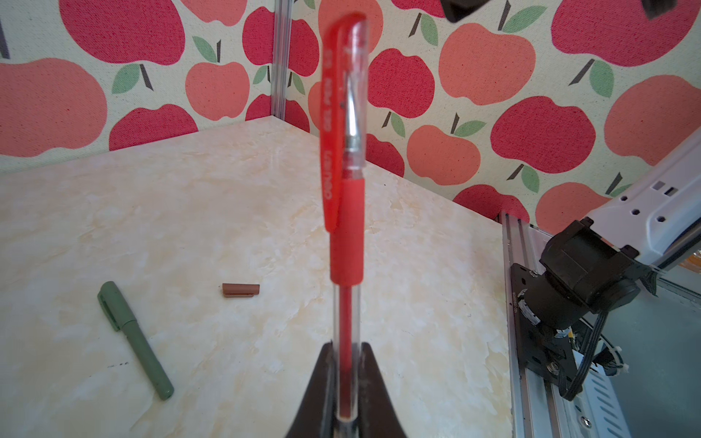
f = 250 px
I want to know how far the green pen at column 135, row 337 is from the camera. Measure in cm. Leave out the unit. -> 22.9
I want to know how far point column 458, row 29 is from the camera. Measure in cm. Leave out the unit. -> 53.0
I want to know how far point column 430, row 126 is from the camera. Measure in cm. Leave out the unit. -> 63.4
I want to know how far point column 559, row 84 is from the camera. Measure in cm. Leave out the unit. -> 49.1
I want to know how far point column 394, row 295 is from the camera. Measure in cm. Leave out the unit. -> 34.8
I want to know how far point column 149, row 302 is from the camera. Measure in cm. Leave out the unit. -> 26.5
